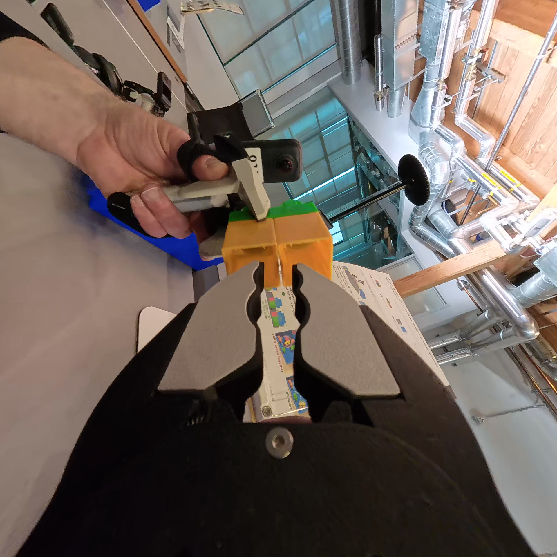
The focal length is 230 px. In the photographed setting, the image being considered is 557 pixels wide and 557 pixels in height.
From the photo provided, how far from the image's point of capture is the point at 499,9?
2.044 metres

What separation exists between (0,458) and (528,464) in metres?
4.991

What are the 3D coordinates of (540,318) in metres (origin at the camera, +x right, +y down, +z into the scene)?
(3.127, 0.472, 2.785)

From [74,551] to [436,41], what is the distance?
11.766 feet

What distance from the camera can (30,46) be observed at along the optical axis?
175 mm

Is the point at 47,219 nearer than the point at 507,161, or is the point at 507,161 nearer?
the point at 47,219

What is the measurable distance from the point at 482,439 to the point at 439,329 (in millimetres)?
1555

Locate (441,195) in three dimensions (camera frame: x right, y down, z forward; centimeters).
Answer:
(224.8, -113.9, 322.5)

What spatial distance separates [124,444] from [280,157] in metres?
0.279

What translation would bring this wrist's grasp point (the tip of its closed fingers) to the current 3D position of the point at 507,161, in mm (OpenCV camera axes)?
(2685, -1370, 2598)

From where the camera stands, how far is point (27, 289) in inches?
10.30

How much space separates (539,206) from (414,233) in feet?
5.494

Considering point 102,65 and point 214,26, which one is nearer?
point 102,65

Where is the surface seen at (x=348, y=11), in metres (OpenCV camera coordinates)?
(1.028, -3.935, 3.444)

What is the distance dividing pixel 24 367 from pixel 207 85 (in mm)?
5479

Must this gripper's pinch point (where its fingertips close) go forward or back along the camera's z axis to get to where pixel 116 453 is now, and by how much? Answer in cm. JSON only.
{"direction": "back", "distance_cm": 9.3}

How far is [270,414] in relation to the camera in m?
0.274

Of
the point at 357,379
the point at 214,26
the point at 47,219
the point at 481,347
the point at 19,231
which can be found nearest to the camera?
the point at 357,379

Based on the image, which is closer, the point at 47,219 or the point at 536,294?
the point at 47,219

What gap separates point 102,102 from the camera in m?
0.192

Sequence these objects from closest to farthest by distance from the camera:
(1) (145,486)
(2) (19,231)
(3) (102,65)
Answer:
(1) (145,486)
(2) (19,231)
(3) (102,65)

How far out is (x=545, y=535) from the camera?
276.1 centimetres

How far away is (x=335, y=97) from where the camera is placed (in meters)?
4.436

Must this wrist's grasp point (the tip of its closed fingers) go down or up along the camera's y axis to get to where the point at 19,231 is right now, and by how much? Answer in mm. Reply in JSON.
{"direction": "up", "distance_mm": 49}

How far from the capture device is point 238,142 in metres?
0.187

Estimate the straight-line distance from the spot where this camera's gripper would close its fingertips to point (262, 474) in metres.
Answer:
0.110

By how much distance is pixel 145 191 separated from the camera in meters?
0.192
